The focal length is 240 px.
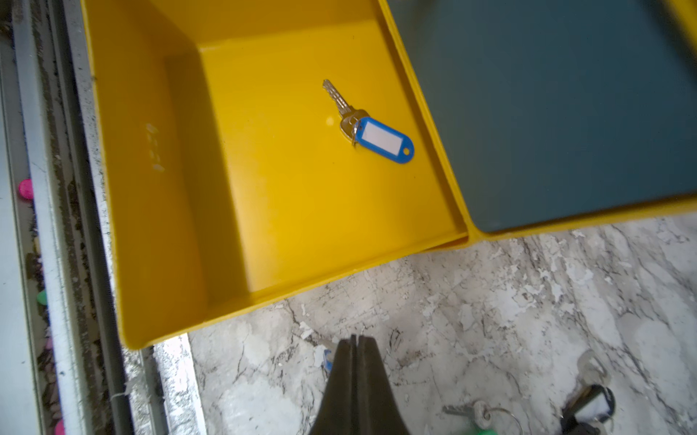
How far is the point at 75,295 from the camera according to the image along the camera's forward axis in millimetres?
144

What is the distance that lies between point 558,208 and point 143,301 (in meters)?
0.148

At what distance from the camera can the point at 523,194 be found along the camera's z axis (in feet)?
0.258

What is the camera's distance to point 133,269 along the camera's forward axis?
9.6 centimetres

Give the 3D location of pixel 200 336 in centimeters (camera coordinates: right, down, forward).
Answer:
(-9.2, 6.9, 14.9)

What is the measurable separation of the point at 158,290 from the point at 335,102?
0.159 meters

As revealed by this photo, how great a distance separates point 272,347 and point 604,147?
0.566 ft

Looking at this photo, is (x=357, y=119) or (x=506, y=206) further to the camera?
(x=357, y=119)

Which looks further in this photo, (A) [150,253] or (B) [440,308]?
(B) [440,308]

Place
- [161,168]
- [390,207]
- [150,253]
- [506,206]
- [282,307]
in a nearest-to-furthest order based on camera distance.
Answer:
[506,206] → [150,253] → [161,168] → [282,307] → [390,207]

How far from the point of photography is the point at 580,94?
59mm

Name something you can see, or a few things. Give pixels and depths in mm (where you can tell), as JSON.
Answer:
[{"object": "yellow drawer", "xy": [150, 189], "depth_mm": 120}, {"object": "black tag", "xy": [587, 406], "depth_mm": 177}, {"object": "green tag", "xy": [486, 432]}, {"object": "keys", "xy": [368, 127], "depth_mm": 185}]

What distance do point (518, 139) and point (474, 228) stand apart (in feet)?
0.131

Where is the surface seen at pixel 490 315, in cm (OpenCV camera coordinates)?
(10.4, 6.9, 18.1)

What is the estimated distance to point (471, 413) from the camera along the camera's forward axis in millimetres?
165

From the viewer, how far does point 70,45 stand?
0.189 meters

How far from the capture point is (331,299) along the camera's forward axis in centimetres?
16.5

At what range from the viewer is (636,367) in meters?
0.193
